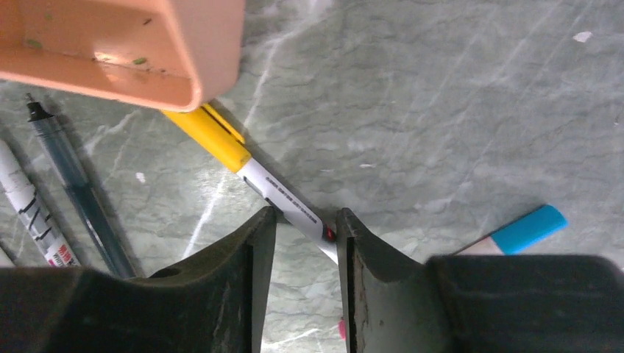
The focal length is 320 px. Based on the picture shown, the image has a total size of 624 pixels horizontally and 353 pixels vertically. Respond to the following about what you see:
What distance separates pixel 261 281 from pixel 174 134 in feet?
0.239

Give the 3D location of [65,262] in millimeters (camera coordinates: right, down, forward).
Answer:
(-125, 44, 157)

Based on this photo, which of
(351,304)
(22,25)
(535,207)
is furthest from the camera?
(535,207)

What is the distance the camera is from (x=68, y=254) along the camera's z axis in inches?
6.20

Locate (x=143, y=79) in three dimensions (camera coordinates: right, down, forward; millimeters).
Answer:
(-61, -34, 112)

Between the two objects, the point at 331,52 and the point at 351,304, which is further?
the point at 331,52

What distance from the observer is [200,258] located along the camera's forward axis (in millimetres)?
88

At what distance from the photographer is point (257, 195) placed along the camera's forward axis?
14.9 cm

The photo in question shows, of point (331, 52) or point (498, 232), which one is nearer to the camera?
point (331, 52)

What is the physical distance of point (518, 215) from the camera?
15.1cm

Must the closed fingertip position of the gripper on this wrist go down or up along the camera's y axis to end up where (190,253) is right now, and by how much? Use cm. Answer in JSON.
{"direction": "down", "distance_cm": 2.1}

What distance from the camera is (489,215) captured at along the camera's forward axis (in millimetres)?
151

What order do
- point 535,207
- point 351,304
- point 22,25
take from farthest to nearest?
point 535,207 → point 22,25 → point 351,304

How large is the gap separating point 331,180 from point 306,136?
0.92 inches

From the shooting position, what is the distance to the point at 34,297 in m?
0.033

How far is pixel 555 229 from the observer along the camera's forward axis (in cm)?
14.2

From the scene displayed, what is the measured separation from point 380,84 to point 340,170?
40 mm

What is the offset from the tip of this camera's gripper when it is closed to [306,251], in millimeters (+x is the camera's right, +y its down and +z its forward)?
(0, 20, 12)

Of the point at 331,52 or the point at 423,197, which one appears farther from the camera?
the point at 423,197

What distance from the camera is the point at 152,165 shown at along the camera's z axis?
0.471 feet

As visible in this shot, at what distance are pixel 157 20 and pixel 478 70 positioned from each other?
125 millimetres

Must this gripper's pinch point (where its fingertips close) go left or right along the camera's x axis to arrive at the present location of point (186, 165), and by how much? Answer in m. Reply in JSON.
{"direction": "left", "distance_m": 0.053}

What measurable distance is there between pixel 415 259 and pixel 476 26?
108 mm

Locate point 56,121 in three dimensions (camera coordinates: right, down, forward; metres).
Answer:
(-0.110, -0.023, 0.133)

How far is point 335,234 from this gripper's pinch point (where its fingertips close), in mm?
18

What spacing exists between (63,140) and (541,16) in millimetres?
198

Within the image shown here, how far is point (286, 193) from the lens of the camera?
5.51 inches
